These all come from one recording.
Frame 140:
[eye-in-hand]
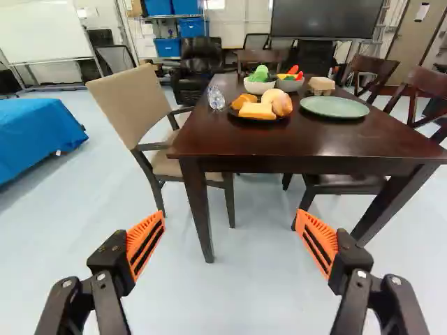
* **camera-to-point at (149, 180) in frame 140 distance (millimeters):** 911
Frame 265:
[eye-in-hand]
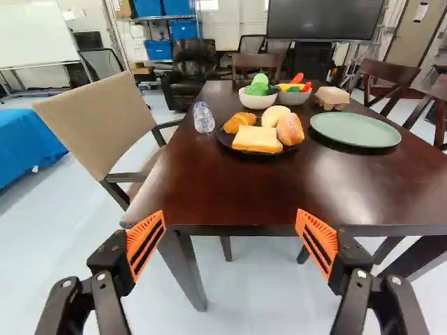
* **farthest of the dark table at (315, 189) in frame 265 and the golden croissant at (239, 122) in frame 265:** golden croissant
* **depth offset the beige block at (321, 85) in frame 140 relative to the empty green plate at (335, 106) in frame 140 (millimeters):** 108
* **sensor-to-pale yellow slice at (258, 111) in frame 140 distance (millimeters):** 569
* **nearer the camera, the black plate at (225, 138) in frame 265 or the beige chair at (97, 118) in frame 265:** black plate
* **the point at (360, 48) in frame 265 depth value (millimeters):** 3468
